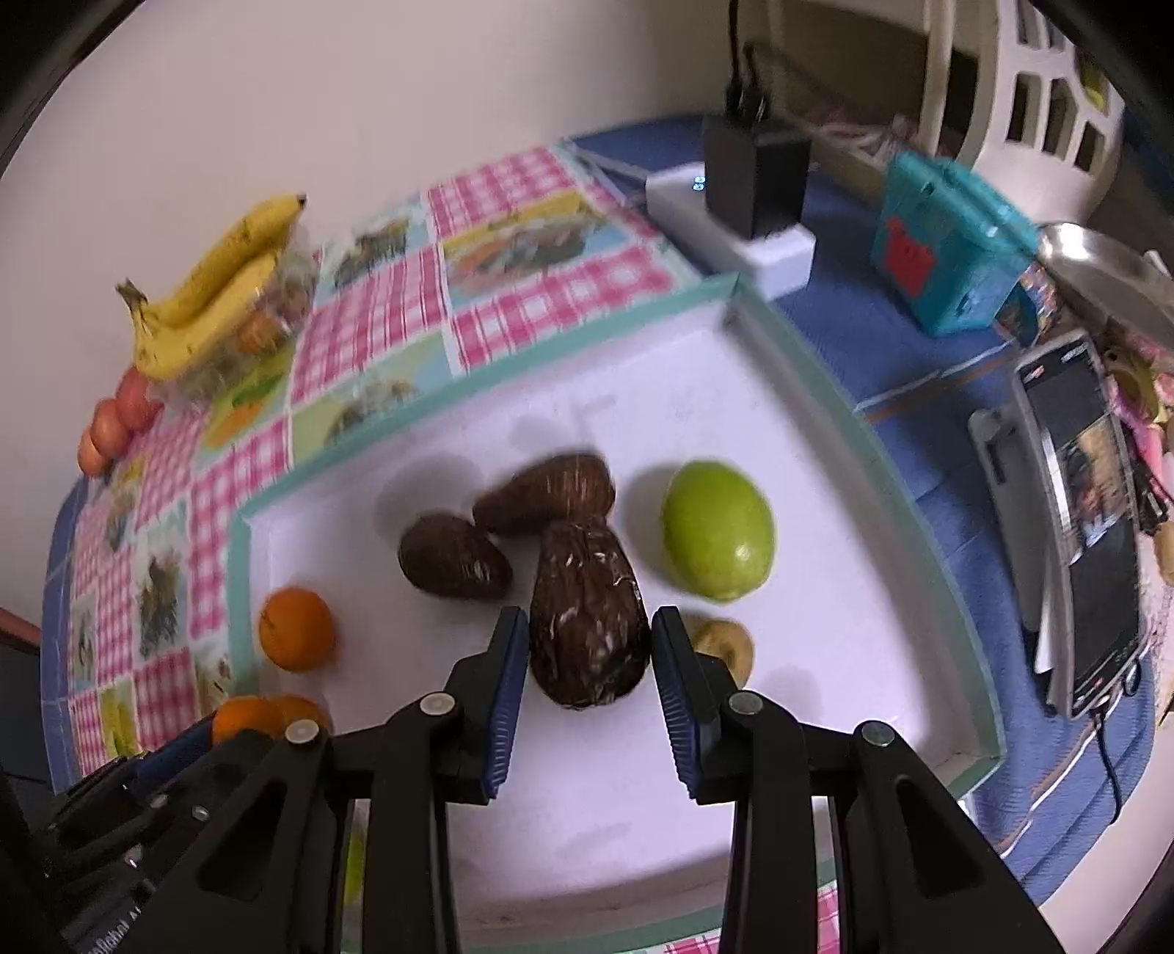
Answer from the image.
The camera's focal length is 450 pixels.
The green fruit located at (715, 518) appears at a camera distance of 13.1 cm.
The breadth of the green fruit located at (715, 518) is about 3.5 cm.
